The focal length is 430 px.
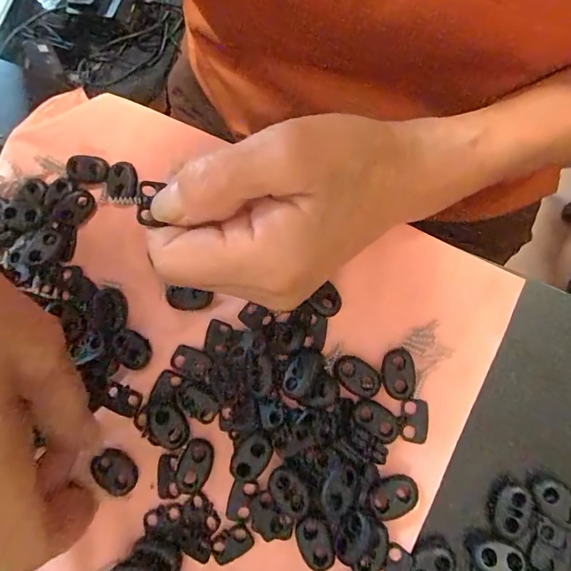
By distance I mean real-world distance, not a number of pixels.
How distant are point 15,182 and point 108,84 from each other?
1.276 feet

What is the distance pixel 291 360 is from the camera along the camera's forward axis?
0.202 m

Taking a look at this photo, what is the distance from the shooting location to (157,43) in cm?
54.7

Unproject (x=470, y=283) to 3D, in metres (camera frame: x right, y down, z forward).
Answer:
(0.086, -0.002, 0.200)

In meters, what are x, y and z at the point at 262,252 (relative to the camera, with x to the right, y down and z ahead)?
(-0.008, -0.012, 0.147)

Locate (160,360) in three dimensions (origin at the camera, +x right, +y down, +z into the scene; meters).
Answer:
(-0.059, 0.034, 0.214)

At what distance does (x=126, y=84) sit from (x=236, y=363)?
1.615 feet

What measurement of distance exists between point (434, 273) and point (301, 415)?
89 millimetres

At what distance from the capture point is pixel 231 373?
20.9cm

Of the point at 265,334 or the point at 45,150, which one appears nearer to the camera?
the point at 265,334

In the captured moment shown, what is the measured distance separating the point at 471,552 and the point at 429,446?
1.70 inches

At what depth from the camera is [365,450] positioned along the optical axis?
19.5 centimetres

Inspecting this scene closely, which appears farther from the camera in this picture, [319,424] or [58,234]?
[58,234]

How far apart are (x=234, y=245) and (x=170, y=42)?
52.2 cm

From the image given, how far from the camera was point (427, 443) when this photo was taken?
0.197 m

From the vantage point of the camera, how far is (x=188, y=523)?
0.208 metres

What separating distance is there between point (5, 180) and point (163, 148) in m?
0.084

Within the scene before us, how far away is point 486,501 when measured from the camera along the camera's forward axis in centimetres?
19.5

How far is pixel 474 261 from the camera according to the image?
199 mm

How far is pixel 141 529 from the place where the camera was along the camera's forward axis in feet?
0.692

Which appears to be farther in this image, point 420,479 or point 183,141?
point 183,141
